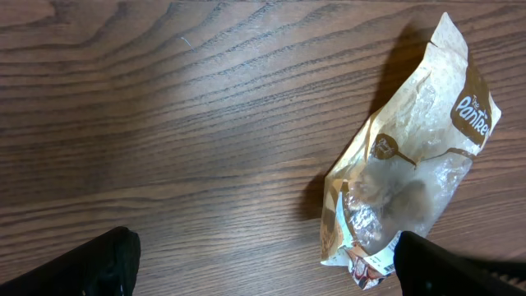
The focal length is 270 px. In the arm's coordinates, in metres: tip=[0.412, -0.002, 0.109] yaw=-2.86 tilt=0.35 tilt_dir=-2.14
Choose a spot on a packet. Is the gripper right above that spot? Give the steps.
Packet: pixel (397, 173)
Where the gripper would land: (221, 159)
Error right in the picture ~ 0.147 m
Error up in the picture ~ -0.018 m
Picture right, in the arm's axes = (cos(yaw), sin(yaw)) = (cos(-2.86), sin(-2.86)) = (-0.961, -0.278)
Picture up, in the arm's axes = (-sin(yaw), cos(yaw)) = (0.278, -0.961)
Move = error right * picture right + error up * picture up = 0.147 * (-0.961, -0.278) + (-0.018) * (0.278, -0.961) = (-0.146, -0.024) m
New position = tip + move = (0.412, -0.002) + (-0.146, -0.024) = (0.266, -0.026) m
Distance to move = sqrt((-0.146)**2 + (-0.024)**2) = 0.148 m
Lined up (within 0.02 m)? 0.148 >= 0.02, so no
